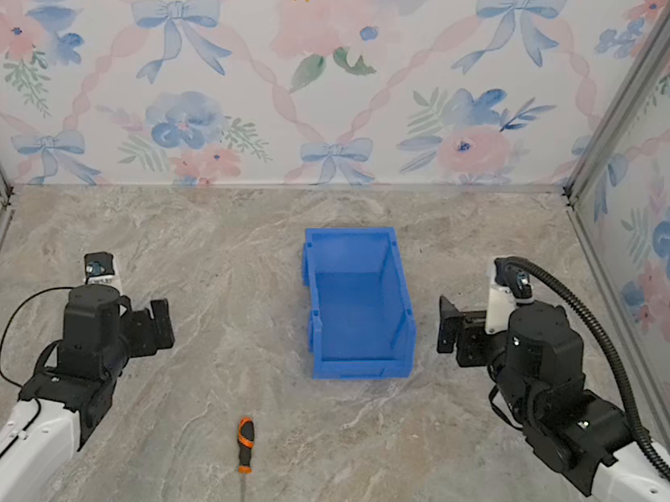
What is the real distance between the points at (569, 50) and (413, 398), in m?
0.644
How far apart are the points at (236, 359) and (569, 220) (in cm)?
72.2
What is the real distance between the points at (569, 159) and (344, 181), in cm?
44.7
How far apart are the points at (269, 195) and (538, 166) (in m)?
0.551
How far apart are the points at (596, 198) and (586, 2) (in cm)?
41.4
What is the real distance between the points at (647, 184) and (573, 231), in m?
0.154
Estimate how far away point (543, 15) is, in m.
0.974
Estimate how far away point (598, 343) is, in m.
0.519
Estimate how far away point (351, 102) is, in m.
1.102
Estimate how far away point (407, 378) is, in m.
0.952
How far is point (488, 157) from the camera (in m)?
1.203
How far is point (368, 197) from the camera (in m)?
1.218
